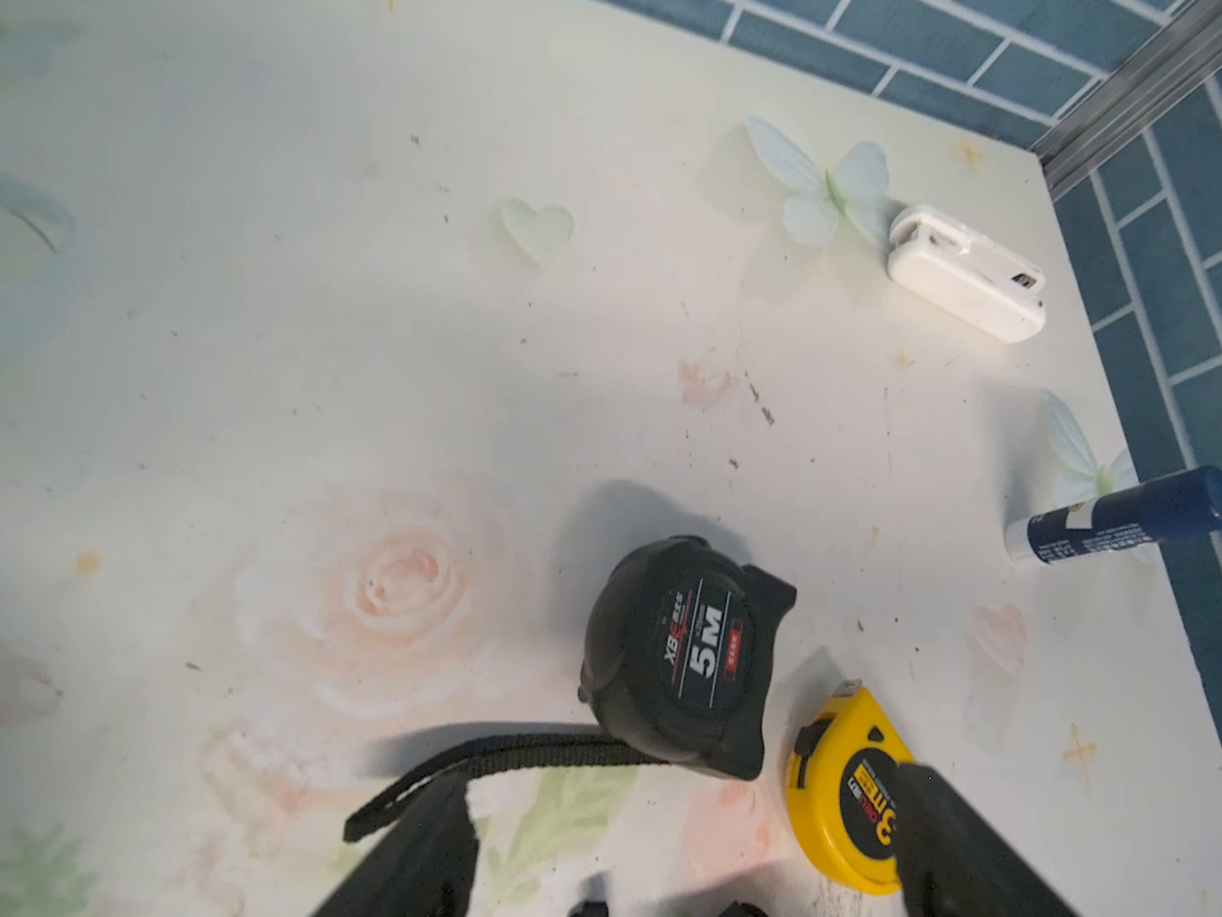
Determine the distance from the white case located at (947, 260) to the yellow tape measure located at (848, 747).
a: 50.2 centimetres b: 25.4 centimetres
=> b
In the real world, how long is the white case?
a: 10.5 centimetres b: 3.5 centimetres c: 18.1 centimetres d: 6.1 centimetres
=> a
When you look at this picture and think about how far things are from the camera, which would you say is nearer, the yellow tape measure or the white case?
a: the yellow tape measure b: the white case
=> a
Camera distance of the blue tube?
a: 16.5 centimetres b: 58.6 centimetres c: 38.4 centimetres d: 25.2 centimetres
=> d
